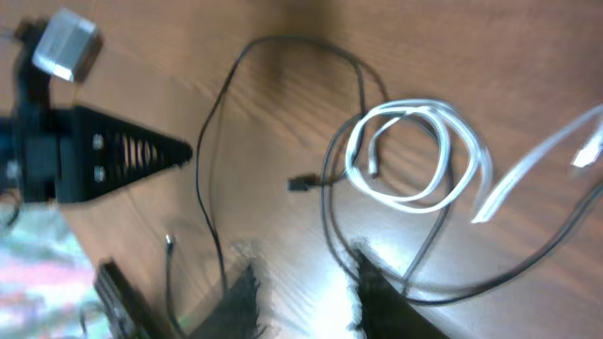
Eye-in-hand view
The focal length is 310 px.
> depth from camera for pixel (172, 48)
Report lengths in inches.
approx. 19.7 in
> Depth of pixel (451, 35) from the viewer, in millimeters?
approx. 263 mm
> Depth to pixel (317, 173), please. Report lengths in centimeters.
approx. 33.6 cm
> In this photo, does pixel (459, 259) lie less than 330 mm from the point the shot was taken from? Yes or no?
yes
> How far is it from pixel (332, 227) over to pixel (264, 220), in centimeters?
approx. 9.5 cm
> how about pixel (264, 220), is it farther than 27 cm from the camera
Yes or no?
yes
